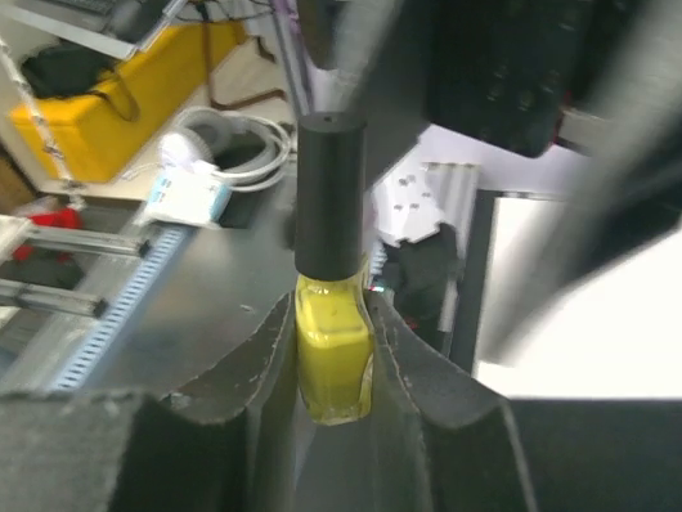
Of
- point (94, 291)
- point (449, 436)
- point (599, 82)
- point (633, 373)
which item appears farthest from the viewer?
point (94, 291)

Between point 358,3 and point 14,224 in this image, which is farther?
point 14,224

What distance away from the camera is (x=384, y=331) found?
10.9cm

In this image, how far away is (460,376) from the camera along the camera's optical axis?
3.36 inches

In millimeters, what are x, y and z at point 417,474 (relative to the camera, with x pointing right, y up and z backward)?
(8, -23, -54)

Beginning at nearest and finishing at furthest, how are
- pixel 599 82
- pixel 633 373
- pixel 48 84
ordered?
pixel 599 82 → pixel 633 373 → pixel 48 84

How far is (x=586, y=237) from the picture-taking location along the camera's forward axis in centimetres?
9.8

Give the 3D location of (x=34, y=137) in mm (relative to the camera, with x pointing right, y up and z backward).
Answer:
(-1441, 559, -2317)

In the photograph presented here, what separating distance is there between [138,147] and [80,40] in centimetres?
207.4

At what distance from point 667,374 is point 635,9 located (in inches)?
21.64

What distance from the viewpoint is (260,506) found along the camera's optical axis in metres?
0.067

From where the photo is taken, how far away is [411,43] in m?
0.130

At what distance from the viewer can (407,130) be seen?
0.494 feet

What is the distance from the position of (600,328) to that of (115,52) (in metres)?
0.664

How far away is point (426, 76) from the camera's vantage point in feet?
0.486

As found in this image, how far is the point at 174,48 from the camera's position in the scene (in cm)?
267.3

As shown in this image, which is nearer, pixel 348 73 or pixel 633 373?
pixel 348 73

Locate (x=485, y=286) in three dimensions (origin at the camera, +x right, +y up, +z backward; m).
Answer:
(0.195, -0.040, -0.677)

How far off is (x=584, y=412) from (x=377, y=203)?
514mm

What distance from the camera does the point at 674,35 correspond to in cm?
9.2

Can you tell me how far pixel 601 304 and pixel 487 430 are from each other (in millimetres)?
671

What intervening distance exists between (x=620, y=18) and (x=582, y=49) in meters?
0.011

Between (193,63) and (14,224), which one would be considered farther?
(193,63)
